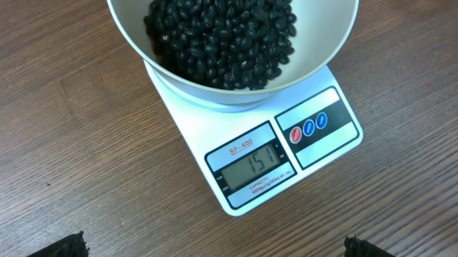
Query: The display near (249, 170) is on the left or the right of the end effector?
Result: right
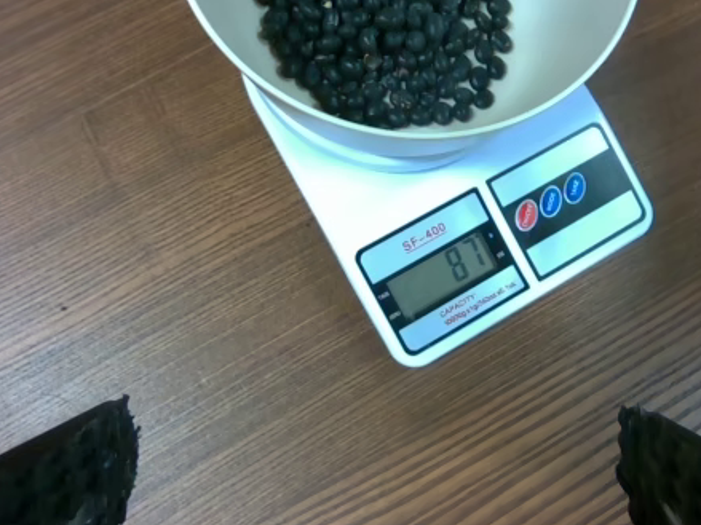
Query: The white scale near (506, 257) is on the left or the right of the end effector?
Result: right
